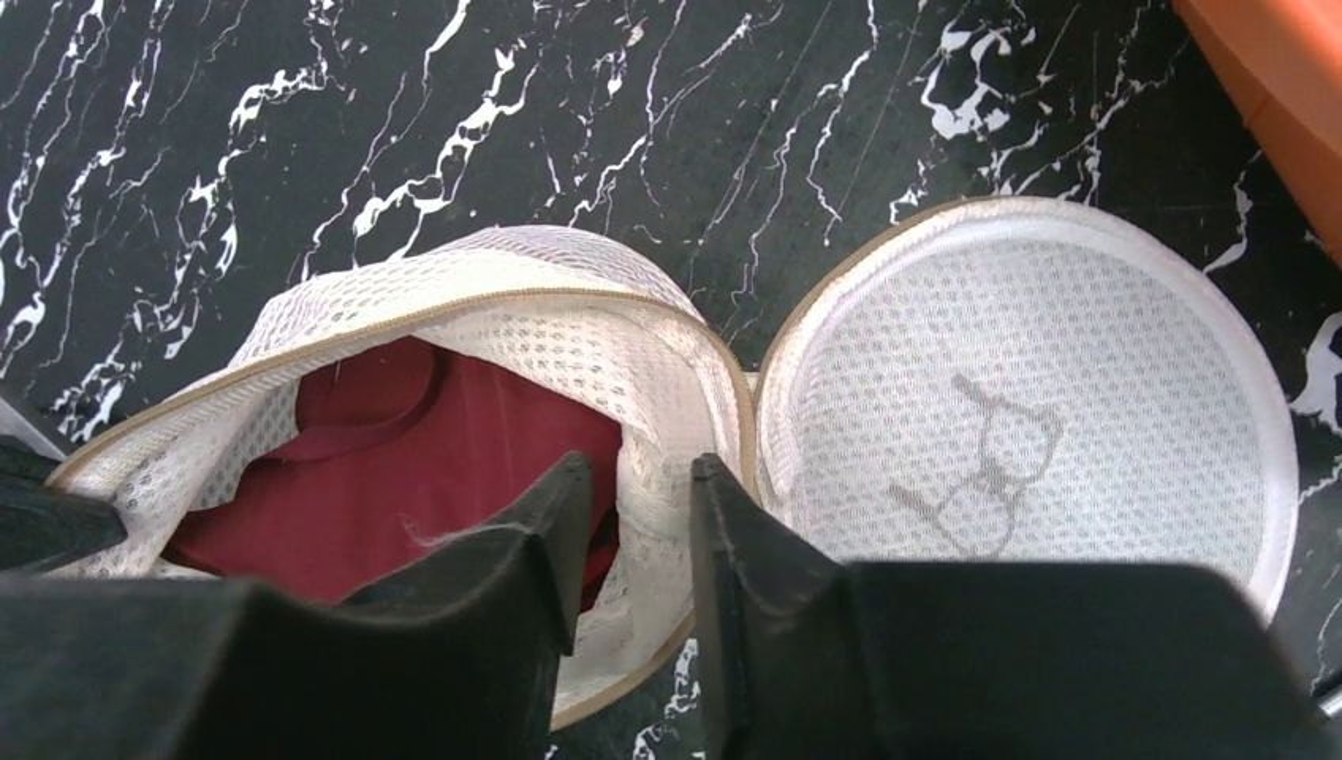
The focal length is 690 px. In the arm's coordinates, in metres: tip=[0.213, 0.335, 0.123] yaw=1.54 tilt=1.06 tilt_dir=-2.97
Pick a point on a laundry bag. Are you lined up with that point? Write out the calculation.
Laundry bag: pixel (1018, 410)
Spot straight below the gripper: (658, 470)
Gap right in the picture ≈ 0.087 m
Gap up in the picture ≈ 0.018 m
Picture right, in the arm's axes = (cos(yaw), sin(yaw)) = (cos(1.54), sin(1.54)) = (0.031, 1.000)
Picture up, in the arm's axes = (-sin(yaw), cos(yaw)) = (-1.000, 0.031)
Move = gap right · picture right + gap up · picture up = 0.087 · (0.031, 1.000) + 0.018 · (-1.000, 0.031) = (-0.015, 0.088) m
Target = tip + move = (0.213, 0.335) + (-0.015, 0.088) = (0.198, 0.423) m
Distance to move = √((-0.015)² + 0.088²) = 0.089 m
Lined up (within 0.02 m)? 0.089 ≥ 0.02, so no
